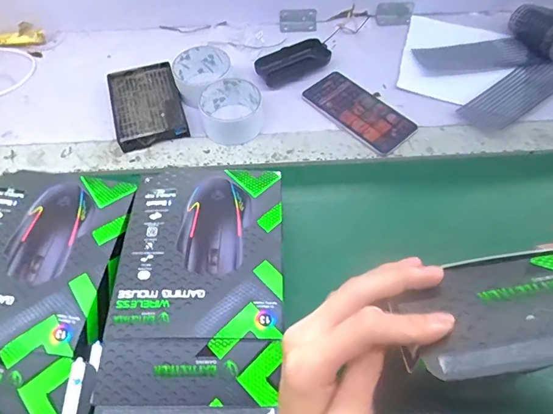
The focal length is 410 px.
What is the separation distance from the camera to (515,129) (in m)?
0.54

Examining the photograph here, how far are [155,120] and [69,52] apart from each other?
0.733ft

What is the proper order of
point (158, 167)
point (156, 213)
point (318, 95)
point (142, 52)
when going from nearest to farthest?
point (156, 213) → point (158, 167) → point (318, 95) → point (142, 52)

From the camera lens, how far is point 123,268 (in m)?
0.39

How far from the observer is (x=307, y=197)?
49.1 centimetres

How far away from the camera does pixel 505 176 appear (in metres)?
0.52

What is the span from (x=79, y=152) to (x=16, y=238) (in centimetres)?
16.5

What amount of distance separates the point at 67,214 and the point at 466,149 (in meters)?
0.48

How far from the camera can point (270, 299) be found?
37.4 centimetres

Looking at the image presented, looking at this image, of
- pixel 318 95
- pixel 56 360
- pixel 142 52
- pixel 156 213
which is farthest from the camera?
pixel 142 52

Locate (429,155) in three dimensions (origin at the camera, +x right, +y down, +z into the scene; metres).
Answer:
(0.199, -0.067, 0.531)

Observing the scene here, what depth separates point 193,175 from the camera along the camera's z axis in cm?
45.2

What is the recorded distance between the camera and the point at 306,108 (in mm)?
581

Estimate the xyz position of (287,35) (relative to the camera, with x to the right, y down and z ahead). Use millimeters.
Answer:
(17, -278, 658)

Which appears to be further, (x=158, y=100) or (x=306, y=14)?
(x=306, y=14)

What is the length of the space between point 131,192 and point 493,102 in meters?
0.49

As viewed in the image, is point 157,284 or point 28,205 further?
point 28,205

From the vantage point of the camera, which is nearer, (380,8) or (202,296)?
(202,296)

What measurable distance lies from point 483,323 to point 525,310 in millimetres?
27

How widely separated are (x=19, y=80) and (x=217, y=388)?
0.55 meters

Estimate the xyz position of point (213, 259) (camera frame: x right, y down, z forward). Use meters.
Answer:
(-0.061, 0.051, 0.393)

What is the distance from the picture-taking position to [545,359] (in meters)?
0.20

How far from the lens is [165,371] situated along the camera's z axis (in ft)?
1.15
